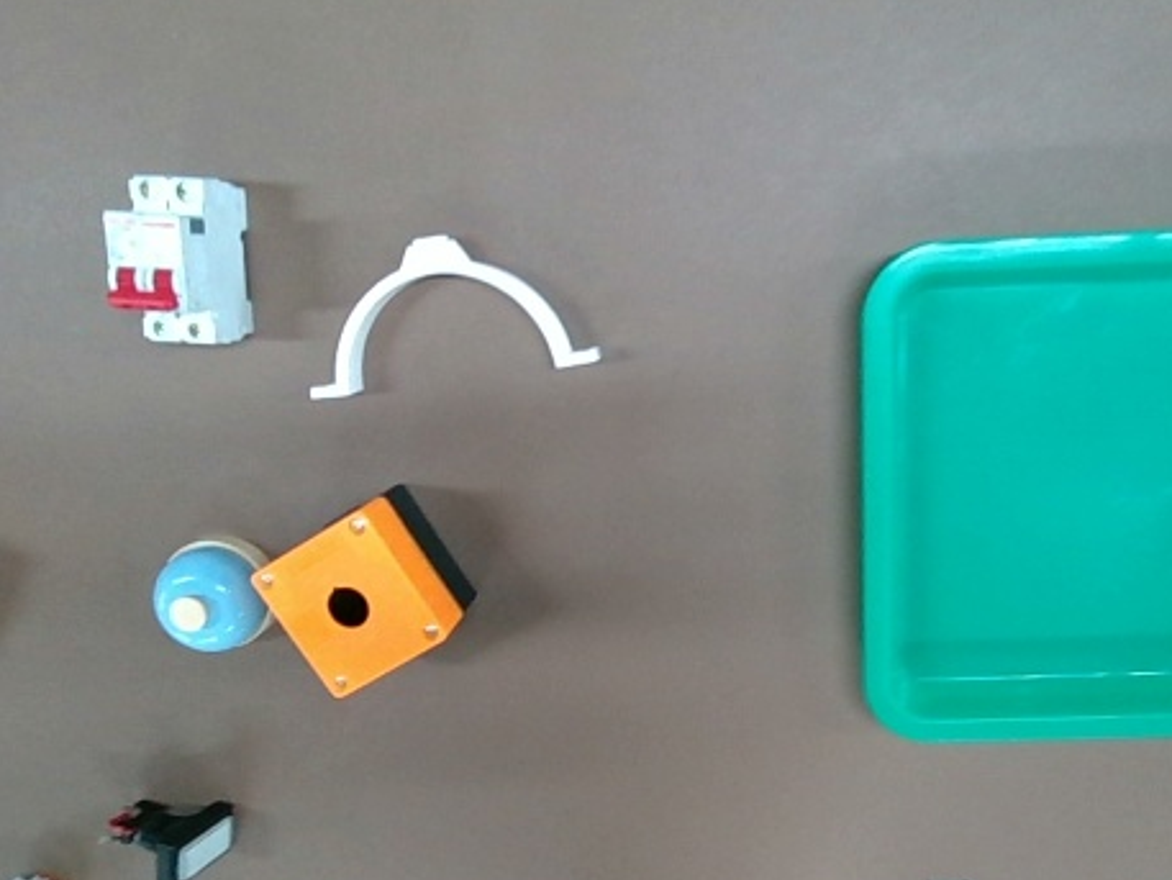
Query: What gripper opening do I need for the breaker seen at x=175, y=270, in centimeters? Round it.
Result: approximately 6 centimeters
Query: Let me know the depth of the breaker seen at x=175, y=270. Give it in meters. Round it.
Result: approximately 0.46 meters
